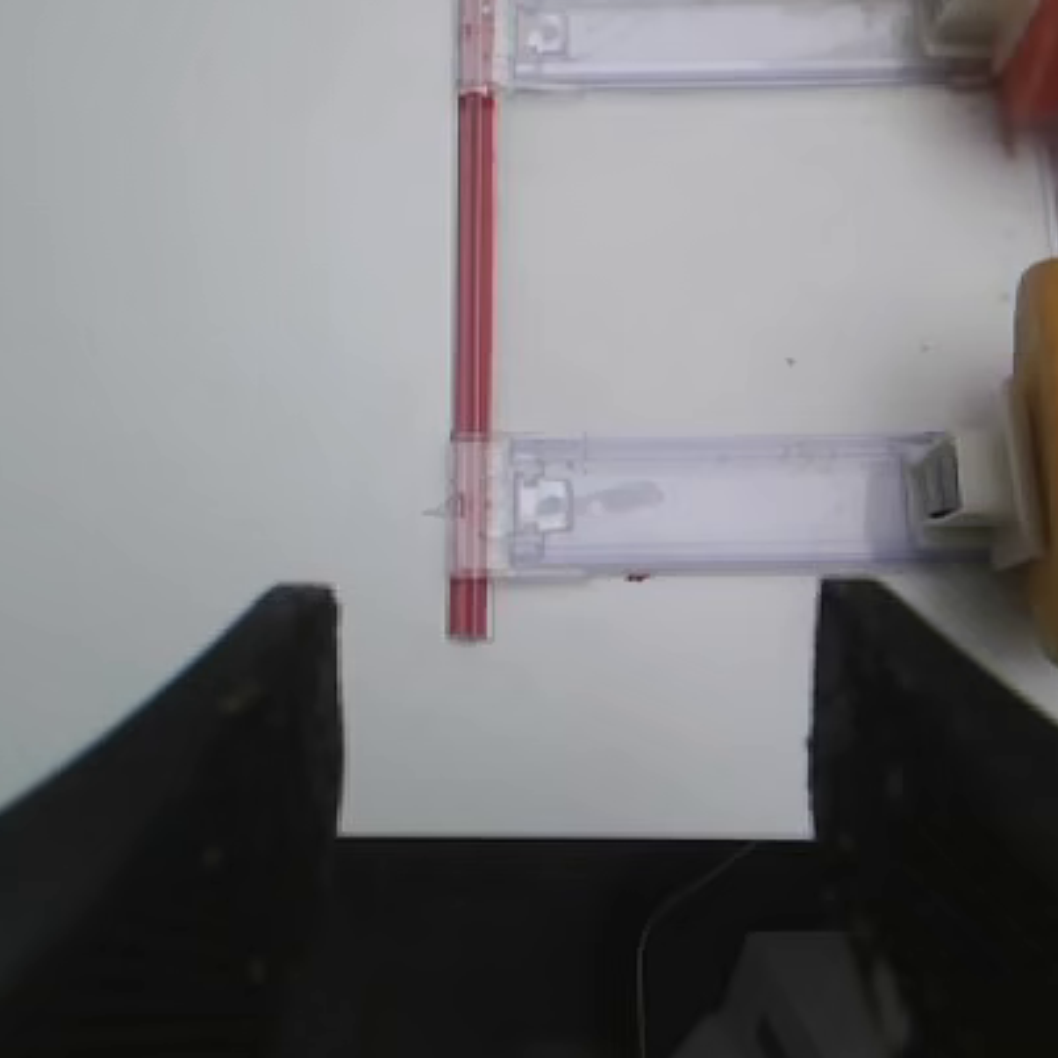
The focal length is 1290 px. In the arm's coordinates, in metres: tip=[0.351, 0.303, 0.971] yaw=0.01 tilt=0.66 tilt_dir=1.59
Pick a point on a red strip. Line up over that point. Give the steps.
Red strip: pixel (475, 238)
Spot straight below the gripper: (574, 720)
Gap right in the picture ≈ -0.026 m
Gap up in the picture ≈ 0.131 m
Picture right, in the arm's axes = (cos(yaw), sin(yaw)) = (cos(0.01), sin(0.01)) = (1.000, 0.010)
Picture up, in the arm's axes = (-sin(yaw), cos(yaw)) = (-0.010, 1.000)
Move = gap right * picture right + gap up * picture up = -0.026 * (1.000, 0.010) + 0.131 * (-0.010, 1.000) = (-0.027, 0.131) m
Goal = tip + move = (0.351, 0.303) + (-0.027, 0.131) = (0.324, 0.434) m
Length of the move = sqrt((-0.027)^2 + 0.131^2) = 0.134 m
Lined up before moving (within 0.02 m)? 0.134 >= 0.02, so no
